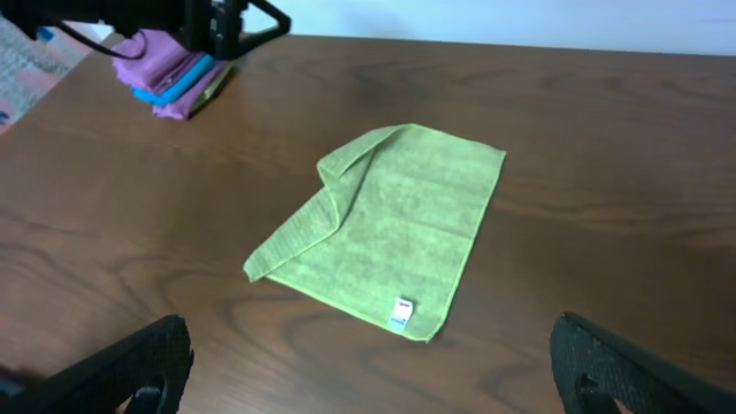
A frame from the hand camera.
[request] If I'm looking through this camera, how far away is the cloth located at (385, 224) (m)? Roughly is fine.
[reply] 0.51
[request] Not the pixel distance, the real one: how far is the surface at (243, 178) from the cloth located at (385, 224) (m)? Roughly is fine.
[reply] 0.25
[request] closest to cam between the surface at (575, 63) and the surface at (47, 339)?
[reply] surface at (47, 339)
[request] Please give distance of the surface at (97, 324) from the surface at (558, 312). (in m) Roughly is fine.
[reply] 0.59
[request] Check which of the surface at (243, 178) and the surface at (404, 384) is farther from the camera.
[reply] surface at (243, 178)
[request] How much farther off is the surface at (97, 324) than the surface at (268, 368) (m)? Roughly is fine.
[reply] 0.07
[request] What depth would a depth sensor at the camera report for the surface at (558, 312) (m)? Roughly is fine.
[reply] 0.41
